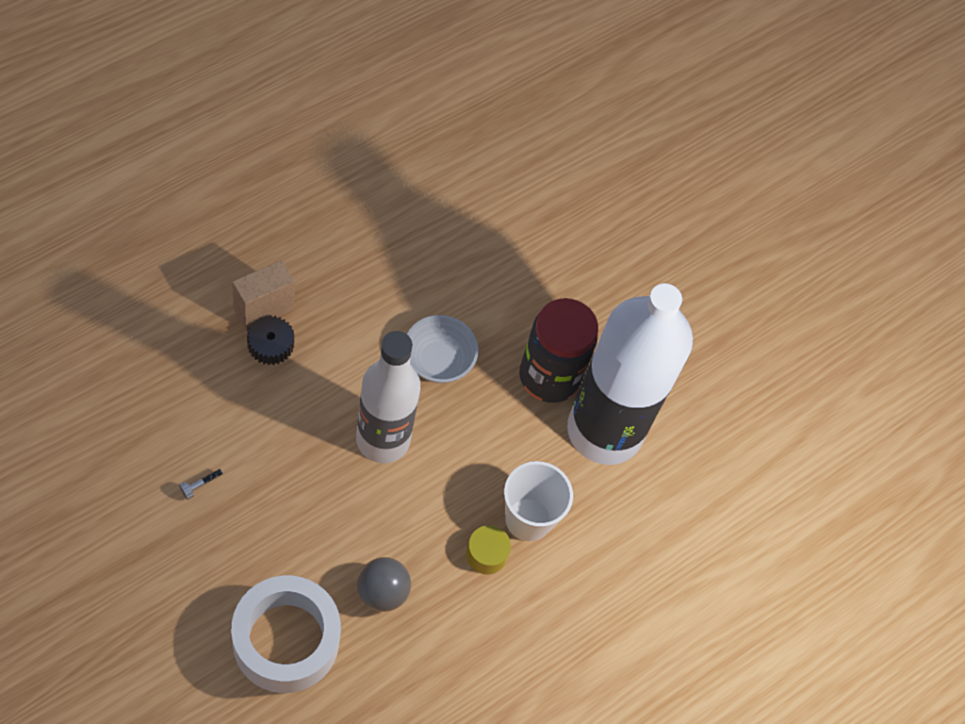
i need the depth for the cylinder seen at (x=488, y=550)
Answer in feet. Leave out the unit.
5.5
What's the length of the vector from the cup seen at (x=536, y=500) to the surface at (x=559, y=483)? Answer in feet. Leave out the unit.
0.2
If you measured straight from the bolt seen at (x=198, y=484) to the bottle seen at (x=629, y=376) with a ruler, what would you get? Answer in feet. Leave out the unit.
1.6
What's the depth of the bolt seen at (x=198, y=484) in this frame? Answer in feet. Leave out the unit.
5.5
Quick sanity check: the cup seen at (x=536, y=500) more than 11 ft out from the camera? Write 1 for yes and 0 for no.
0
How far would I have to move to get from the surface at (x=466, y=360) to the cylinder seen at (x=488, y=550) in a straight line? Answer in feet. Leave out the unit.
0.8
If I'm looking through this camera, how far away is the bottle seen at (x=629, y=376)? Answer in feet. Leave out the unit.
5.1
